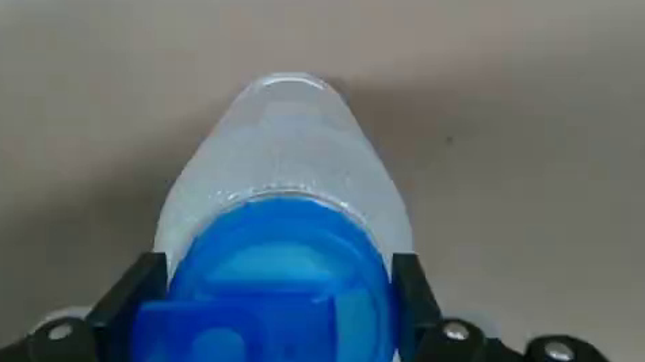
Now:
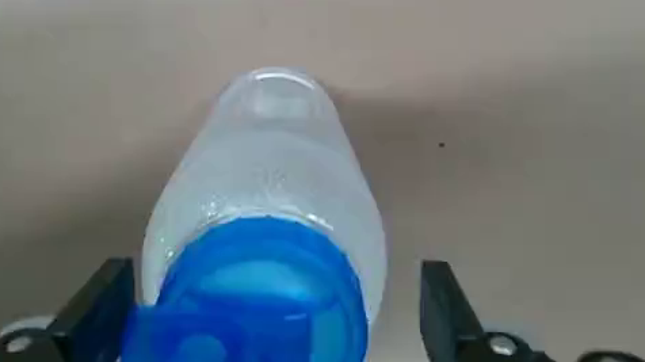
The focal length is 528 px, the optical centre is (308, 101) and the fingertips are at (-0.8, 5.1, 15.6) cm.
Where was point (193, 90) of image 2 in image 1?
[201, 88]
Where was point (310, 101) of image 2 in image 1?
[319, 95]
